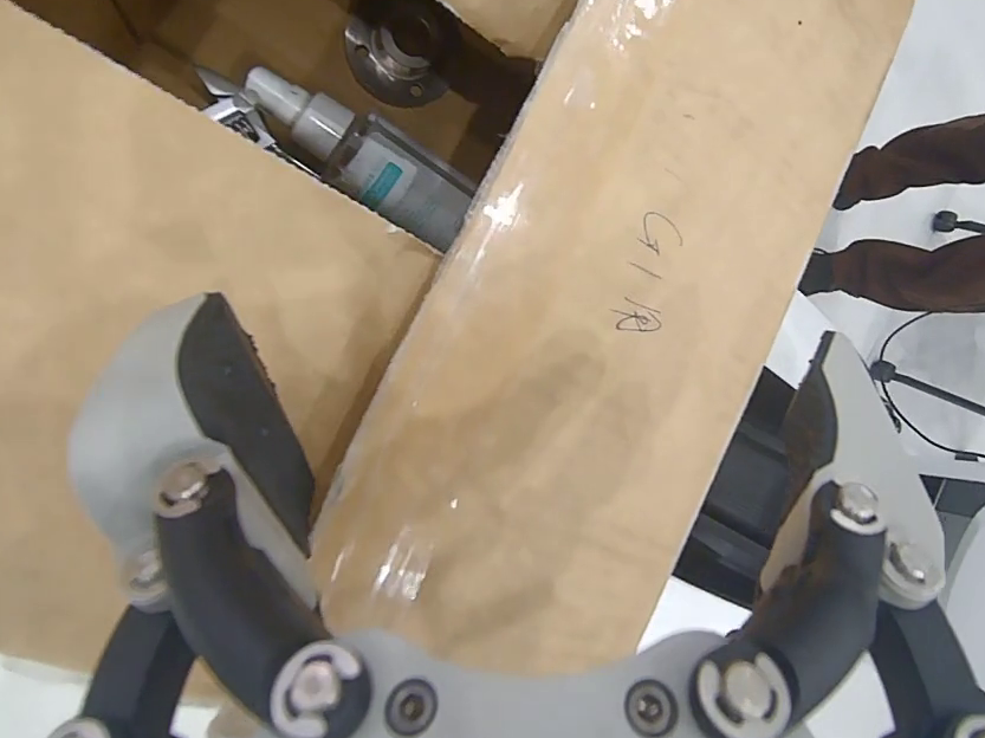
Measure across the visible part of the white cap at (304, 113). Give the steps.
True span ≈ 4.8 cm
Edge pixels: (247, 73), (341, 139)
Apparent span = √((341 - 247)² + (139 - 73)²) = 115 px
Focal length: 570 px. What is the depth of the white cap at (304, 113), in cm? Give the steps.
Depth = focal length · true span / apparent span = 570 · 4.8 / 115 = 23.8 cm
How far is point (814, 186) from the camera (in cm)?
19.2
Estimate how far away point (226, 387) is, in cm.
9.2
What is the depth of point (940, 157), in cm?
107.5
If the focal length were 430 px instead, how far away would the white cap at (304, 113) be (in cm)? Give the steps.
Depth = focal length · true span / apparent span = 430 · 4.8 / 115 = 17.9 cm
